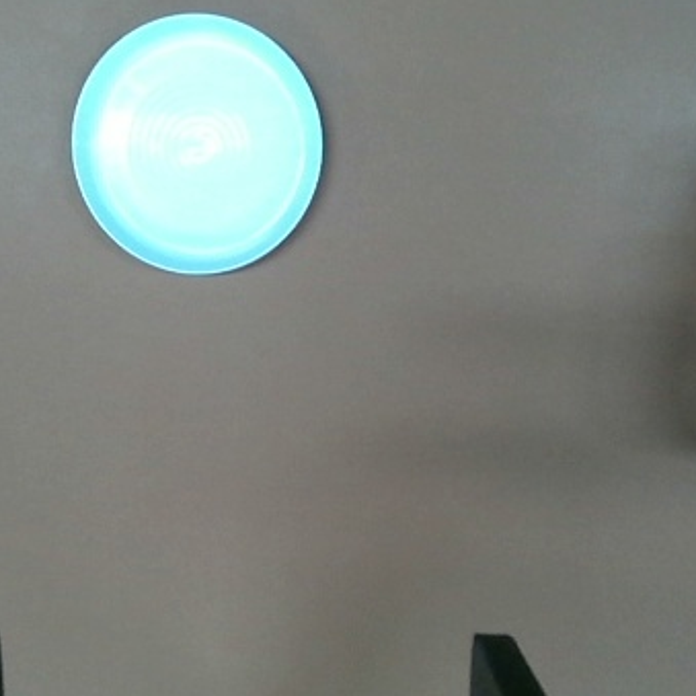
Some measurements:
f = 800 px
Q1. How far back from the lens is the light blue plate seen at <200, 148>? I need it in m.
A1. 0.592 m.

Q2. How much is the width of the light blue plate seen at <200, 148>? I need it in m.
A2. 0.184 m.

